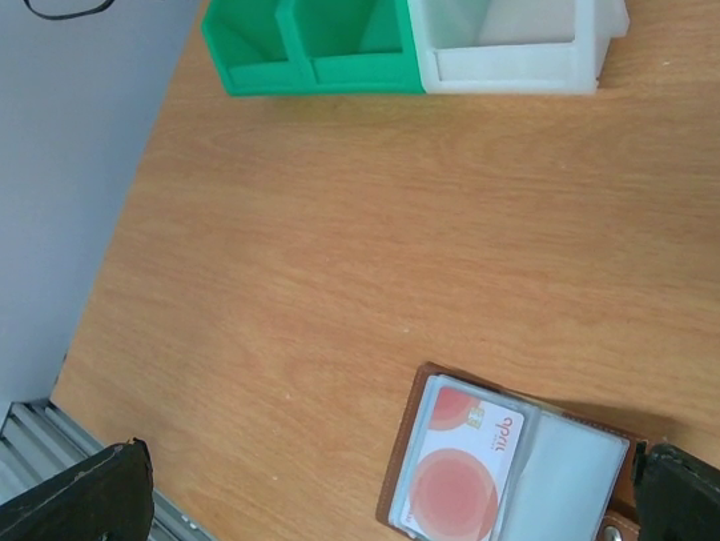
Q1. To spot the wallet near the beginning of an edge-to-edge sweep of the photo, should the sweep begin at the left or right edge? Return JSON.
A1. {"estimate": "right"}

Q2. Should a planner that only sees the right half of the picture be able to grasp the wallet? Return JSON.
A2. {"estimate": "yes"}

